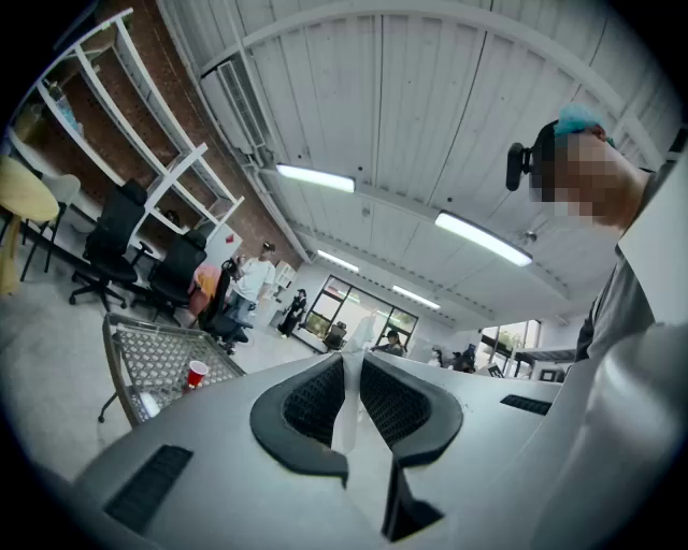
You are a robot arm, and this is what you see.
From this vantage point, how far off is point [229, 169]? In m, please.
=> Approximately 2.11 m.
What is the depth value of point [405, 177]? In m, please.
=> Approximately 1.63 m.
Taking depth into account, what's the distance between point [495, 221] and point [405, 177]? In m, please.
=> Approximately 1.15 m.
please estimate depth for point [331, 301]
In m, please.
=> Approximately 5.29 m.
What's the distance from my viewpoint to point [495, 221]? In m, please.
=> Approximately 1.43 m.
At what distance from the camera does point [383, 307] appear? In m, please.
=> Approximately 5.14 m.
